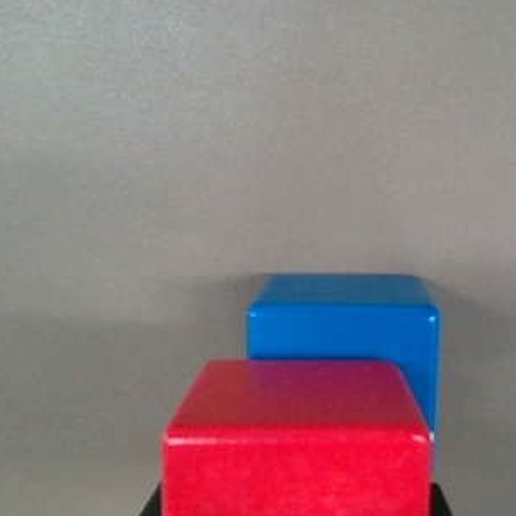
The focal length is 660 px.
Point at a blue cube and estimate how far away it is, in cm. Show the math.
Position in the image: (348, 331)
Opposite edges: (247, 348), (436, 353)
Size in pixels = √((436 − 247)² + (353 − 348)²) = 189 px
Actual size ≈ 4.9 cm
Depth = focal length × actual size ÷ size in pixels = 660 × 4.9 ÷ 189 = 17.1 cm
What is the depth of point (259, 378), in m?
0.154
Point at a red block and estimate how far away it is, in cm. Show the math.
Position in the image: (297, 504)
Opposite edges: (160, 514), (430, 514)
Size in pixels = 430 − 160 = 270 px
Actual size ≈ 5.1 cm
Depth = focal length × actual size ÷ size in pixels = 660 × 5.1 ÷ 270 = 12.5 cm
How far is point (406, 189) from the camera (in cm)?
20.8
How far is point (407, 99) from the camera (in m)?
0.203
